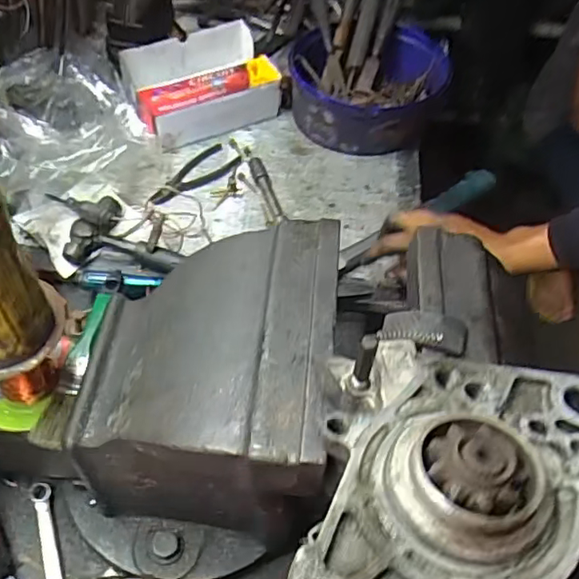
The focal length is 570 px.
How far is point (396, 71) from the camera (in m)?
0.800
